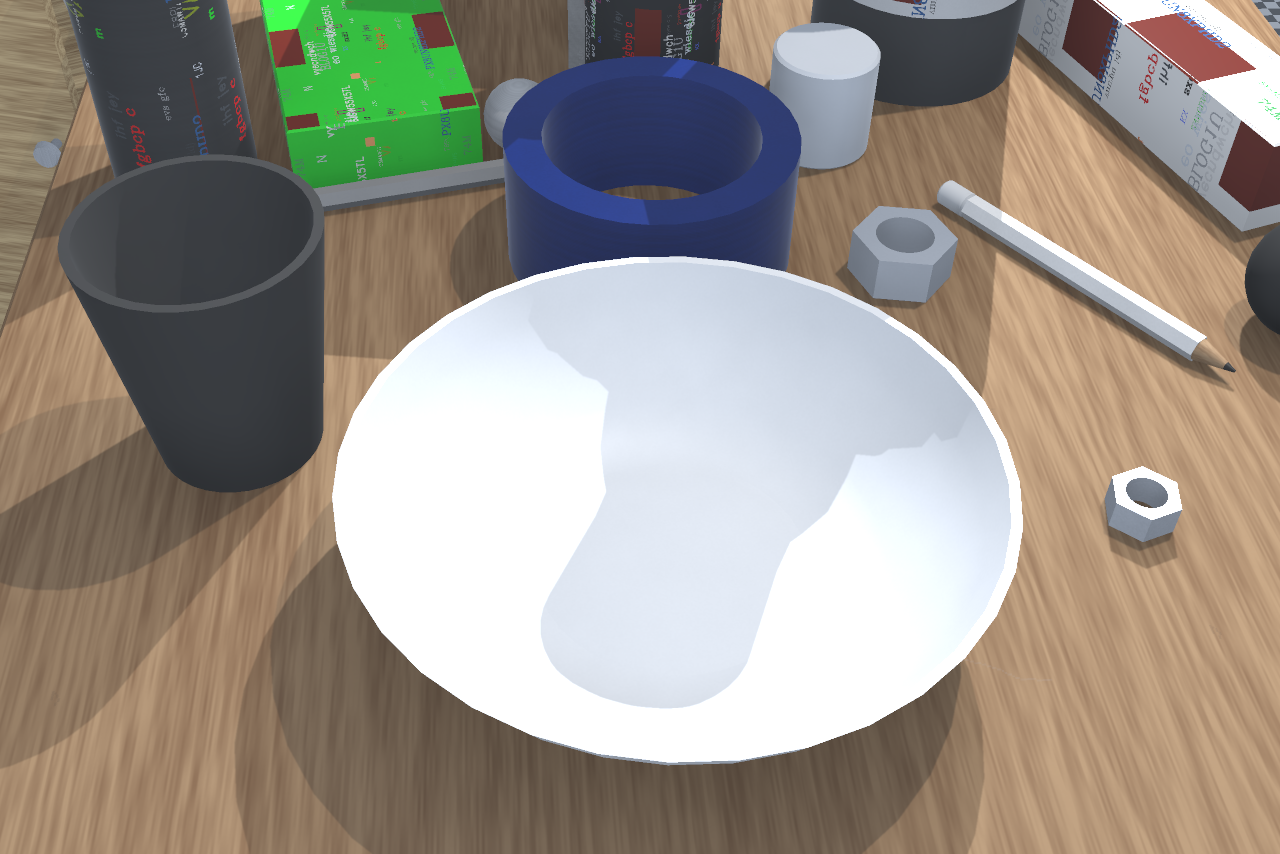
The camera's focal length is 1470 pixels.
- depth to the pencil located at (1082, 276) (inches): 20.4
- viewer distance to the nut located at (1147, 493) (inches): 17.7
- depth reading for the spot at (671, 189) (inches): 22.2
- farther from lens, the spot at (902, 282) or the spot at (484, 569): spot at (902, 282)
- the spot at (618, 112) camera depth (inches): 21.2
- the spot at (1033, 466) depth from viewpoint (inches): 18.2
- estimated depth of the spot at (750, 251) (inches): 19.3
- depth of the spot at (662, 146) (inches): 21.7
